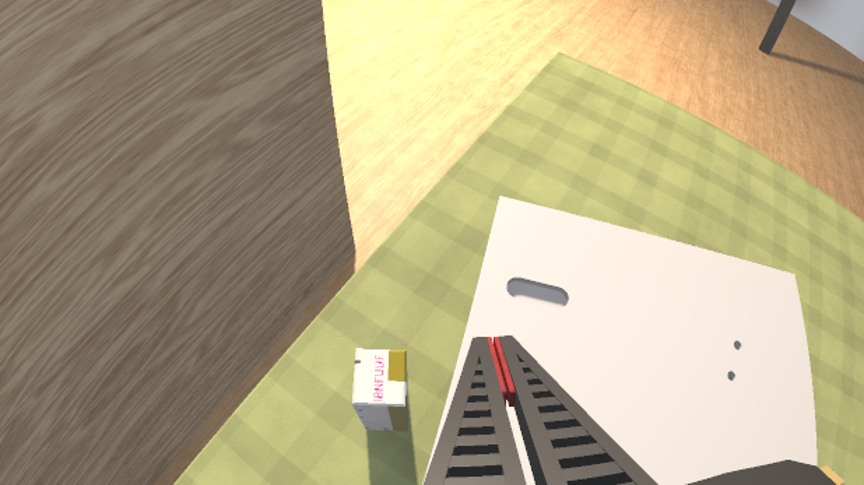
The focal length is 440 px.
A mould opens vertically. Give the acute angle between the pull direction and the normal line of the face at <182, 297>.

90°.

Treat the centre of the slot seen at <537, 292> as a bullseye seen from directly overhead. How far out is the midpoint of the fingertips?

5cm.

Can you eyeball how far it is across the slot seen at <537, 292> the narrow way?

1cm.

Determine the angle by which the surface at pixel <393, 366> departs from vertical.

90°.

